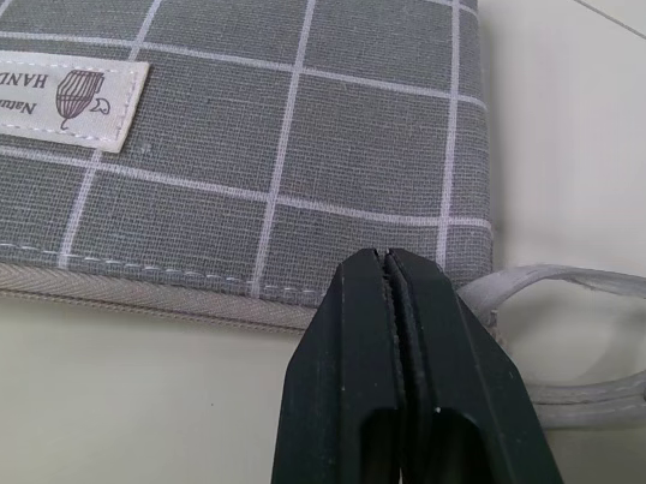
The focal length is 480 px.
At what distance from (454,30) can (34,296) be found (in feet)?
0.406

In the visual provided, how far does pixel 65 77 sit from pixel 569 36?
162mm

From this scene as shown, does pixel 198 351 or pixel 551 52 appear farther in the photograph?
pixel 551 52

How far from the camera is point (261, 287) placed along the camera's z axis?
95 mm

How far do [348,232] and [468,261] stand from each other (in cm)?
2.6

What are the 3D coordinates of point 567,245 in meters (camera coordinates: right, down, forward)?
(0.062, 0.001, 0.119)

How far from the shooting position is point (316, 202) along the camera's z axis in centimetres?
10.3

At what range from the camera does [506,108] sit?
146mm

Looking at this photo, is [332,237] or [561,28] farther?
[561,28]

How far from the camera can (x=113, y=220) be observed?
0.324 ft

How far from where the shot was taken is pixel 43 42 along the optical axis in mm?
121

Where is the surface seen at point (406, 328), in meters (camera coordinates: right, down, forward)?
(0.012, 0.012, 0.068)

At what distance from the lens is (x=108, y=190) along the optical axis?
10.1 centimetres

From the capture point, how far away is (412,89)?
4.69 inches

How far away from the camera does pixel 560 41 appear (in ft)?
0.534

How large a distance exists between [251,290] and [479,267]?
0.158 feet

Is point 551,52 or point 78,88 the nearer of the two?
point 78,88

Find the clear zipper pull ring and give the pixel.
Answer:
(600, 332)
